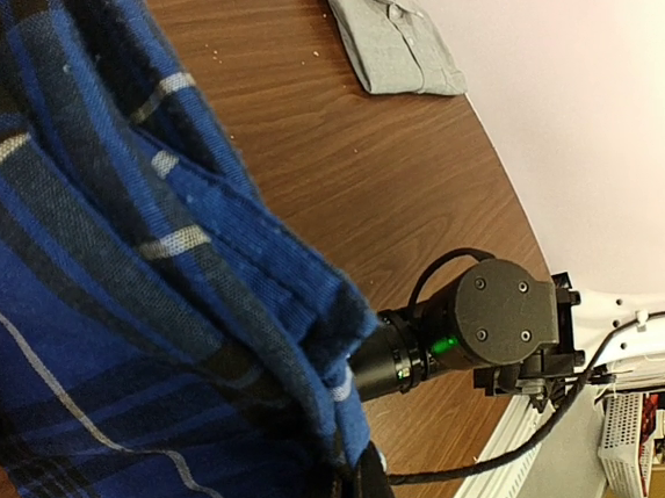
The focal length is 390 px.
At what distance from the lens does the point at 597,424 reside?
68.9 centimetres

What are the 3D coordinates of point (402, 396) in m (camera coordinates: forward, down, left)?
(0.377, 0.151, -0.071)

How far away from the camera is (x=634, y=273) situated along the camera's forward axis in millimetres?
592

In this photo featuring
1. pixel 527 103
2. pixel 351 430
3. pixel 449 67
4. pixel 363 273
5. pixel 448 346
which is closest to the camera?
pixel 351 430

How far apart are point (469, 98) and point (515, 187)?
0.653 ft

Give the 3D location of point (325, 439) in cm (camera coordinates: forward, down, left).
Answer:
(7.8, 4.1, 0.2)

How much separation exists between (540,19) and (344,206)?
52.4 centimetres

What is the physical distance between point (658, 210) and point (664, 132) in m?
0.140

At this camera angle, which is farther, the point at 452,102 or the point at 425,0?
the point at 425,0

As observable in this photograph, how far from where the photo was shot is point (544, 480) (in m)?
0.510

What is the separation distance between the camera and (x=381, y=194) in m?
0.435

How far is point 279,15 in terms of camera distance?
416 millimetres

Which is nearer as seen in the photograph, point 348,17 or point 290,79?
point 290,79

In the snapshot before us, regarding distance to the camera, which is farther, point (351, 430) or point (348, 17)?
point (348, 17)

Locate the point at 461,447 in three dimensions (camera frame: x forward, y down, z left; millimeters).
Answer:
(411, 239, -154)

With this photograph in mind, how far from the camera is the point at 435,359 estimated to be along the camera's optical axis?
0.743ft

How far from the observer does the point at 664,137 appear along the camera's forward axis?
1.547 ft

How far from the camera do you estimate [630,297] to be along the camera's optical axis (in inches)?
9.36

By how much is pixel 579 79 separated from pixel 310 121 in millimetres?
497

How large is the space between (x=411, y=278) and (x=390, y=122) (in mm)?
203

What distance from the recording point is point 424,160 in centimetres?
50.5

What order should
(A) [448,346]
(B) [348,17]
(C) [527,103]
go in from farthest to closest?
(C) [527,103] → (B) [348,17] → (A) [448,346]

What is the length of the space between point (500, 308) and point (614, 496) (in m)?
1.042
